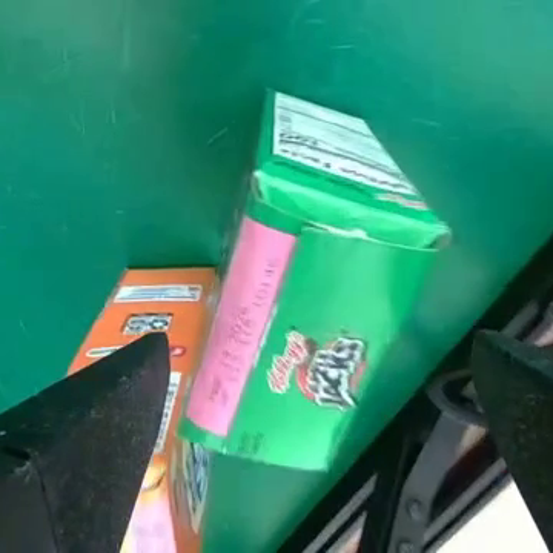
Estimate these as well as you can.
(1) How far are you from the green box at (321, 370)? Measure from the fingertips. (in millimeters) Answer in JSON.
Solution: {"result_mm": 4}
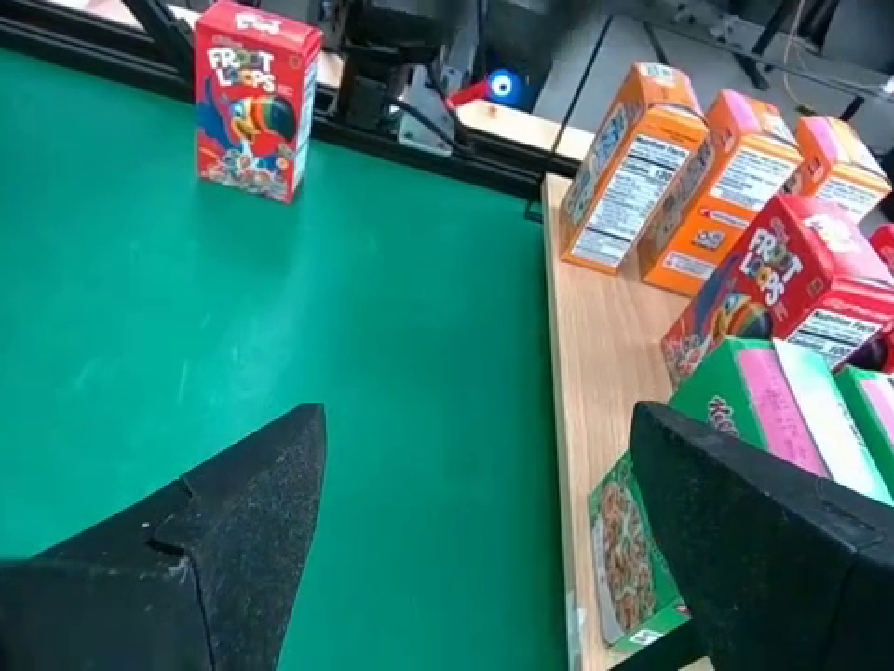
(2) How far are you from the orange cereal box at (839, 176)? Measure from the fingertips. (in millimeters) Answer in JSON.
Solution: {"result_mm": 363}
